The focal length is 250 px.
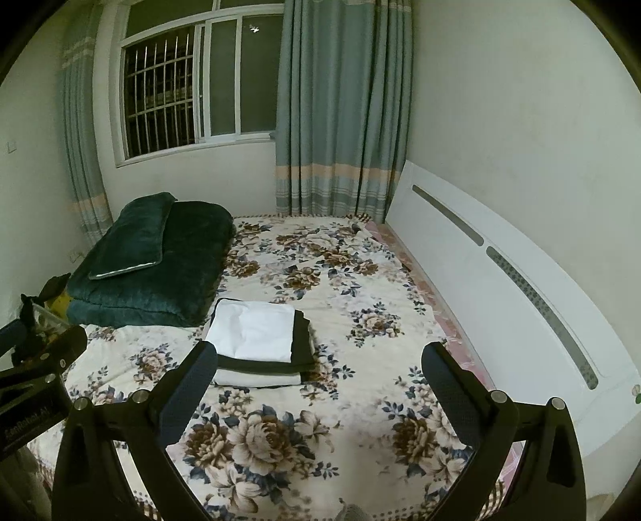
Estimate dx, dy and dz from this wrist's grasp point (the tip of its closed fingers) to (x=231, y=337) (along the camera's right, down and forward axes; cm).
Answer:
(-27.1, 15.2, 51.8)

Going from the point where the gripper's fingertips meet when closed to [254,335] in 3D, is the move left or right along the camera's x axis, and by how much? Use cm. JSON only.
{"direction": "left", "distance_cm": 20.8}

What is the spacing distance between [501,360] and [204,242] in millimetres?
1416

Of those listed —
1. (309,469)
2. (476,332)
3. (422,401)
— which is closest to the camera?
(309,469)

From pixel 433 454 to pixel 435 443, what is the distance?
39 mm

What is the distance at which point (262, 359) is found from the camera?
2.095ft

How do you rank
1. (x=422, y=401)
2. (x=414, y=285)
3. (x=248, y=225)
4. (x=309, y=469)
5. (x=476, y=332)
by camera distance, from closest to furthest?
(x=309, y=469), (x=422, y=401), (x=476, y=332), (x=414, y=285), (x=248, y=225)

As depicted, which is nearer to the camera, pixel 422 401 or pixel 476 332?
pixel 422 401

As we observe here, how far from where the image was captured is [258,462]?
0.51 meters

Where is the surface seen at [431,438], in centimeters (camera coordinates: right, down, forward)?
(33.9, 52.5, 58.2)

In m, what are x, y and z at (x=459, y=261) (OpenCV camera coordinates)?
(0.663, -0.051, 1.063)

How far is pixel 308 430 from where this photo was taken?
609 mm

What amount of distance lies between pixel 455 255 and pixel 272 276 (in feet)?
2.99

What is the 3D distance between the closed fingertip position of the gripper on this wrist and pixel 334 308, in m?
0.89

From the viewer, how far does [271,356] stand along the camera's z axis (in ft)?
2.12

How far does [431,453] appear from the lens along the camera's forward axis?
1.764 ft

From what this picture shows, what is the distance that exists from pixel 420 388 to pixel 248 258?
39.90 inches

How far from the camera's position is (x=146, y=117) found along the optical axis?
1304mm

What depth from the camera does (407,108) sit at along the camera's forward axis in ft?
4.57

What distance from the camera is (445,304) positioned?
1.09m

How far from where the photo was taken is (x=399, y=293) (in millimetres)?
1123

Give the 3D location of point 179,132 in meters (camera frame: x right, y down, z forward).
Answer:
(-1.183, -1.143, 1.476)

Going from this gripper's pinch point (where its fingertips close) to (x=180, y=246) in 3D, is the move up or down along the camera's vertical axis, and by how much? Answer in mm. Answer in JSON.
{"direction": "up", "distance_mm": 156}

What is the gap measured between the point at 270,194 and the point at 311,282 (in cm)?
95.0

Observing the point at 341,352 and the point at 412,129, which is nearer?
the point at 341,352

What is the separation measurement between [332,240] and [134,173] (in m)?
1.69

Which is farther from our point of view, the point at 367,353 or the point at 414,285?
the point at 414,285
